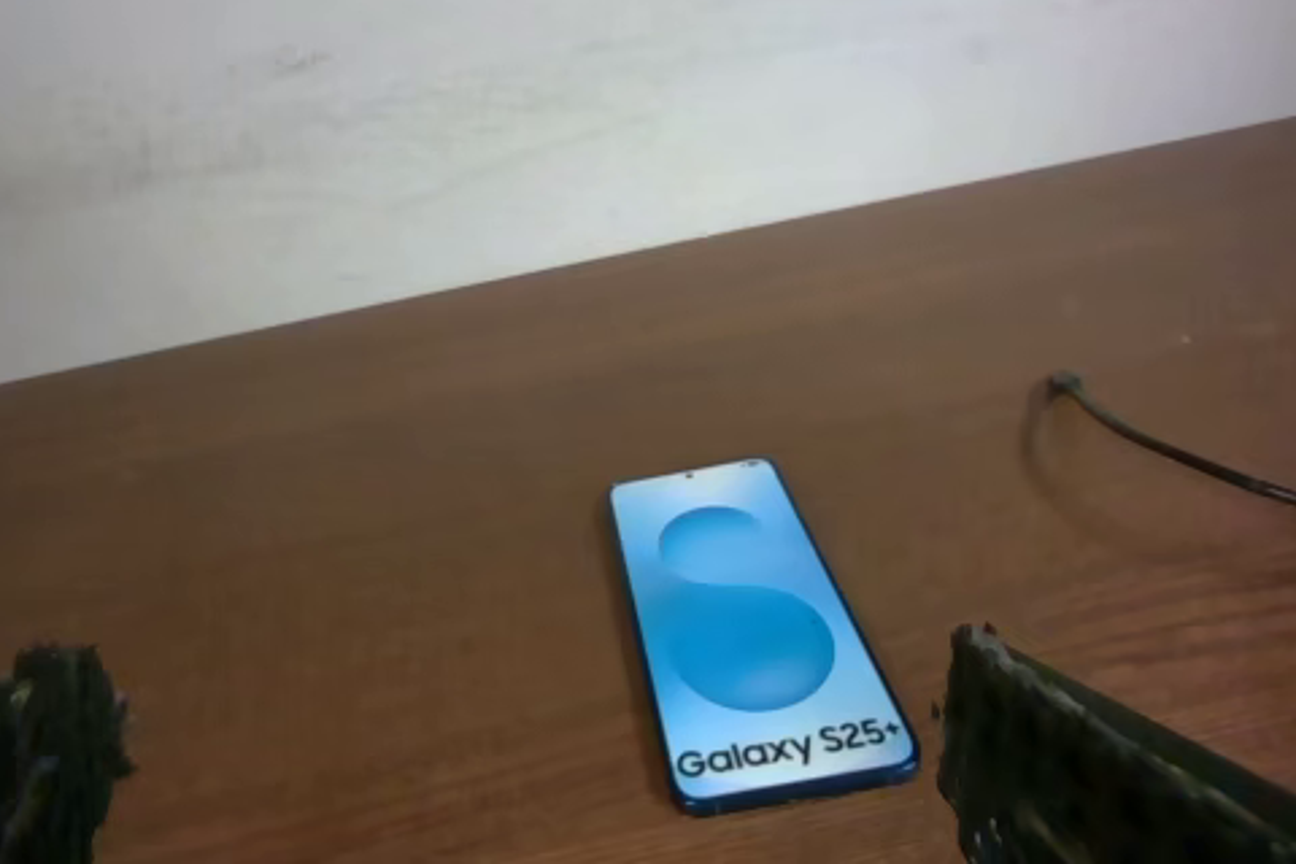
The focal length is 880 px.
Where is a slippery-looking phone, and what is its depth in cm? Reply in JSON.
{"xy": [784, 724], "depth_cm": 27.7}
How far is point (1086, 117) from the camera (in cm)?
64.5
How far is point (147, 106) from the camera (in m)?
0.547
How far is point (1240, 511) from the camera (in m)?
0.332
